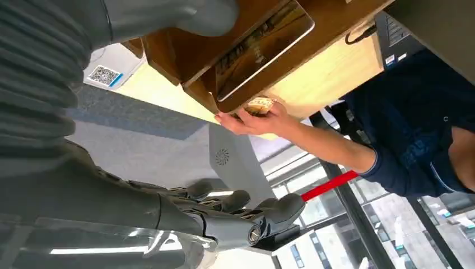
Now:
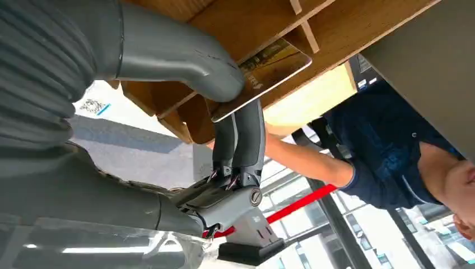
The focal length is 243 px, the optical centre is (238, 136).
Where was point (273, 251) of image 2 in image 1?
[288, 238]
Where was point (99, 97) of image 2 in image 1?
[111, 66]
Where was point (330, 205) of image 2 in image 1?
[348, 195]
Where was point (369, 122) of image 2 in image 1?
[395, 105]
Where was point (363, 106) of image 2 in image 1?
[388, 89]
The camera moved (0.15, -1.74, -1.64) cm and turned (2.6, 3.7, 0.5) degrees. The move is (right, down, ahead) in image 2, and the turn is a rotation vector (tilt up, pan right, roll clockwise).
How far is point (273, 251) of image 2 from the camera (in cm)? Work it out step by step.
In image 1: (288, 238)
Lens distortion: small
With the camera's turn undone = (288, 238) rotated by (-2.6, -3.7, -0.5) degrees = (274, 250)
Disparity in x = 274 - 273 = 1 px, too small to triangulate
Estimated depth ≈ 105.3 cm
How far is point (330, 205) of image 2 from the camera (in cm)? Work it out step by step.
In image 1: (348, 195)
Lens distortion: small
With the camera's turn undone = (348, 195) rotated by (-2.6, -3.7, -0.5) degrees = (331, 204)
Disparity in x = 331 - 330 = 1 px, too small to triangulate
Estimated depth ≈ 266.4 cm
